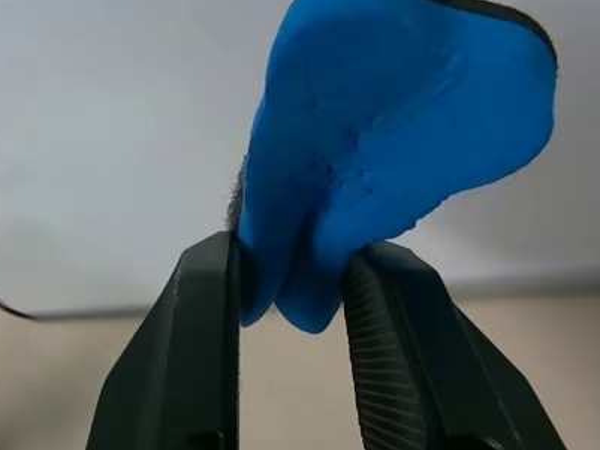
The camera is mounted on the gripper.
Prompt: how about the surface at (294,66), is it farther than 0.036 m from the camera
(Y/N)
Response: Y.

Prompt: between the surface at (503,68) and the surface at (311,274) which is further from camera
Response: The surface at (311,274).

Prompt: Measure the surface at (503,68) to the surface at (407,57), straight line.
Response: About 0.012 m.

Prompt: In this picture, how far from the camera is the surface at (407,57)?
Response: About 0.070 m.

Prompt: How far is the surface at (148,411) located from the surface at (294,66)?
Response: About 0.043 m.

